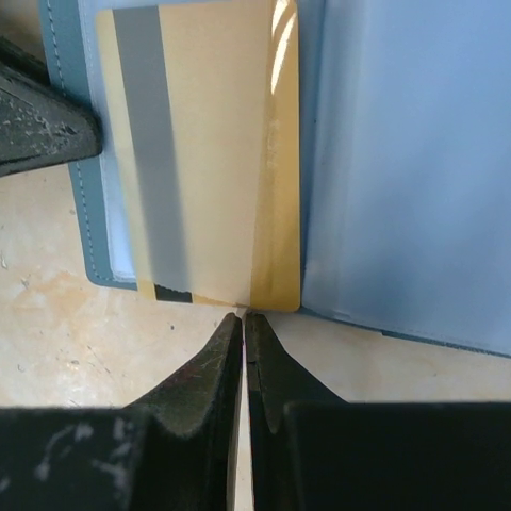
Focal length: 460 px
Question: Straight-line distance from the fingertips of the gripper to the card holder located at (466, 160): greater than 40 millimeters?
Answer: yep

Question: Should the robot move its gripper left or right to get away from the tan-yellow card?
Answer: right

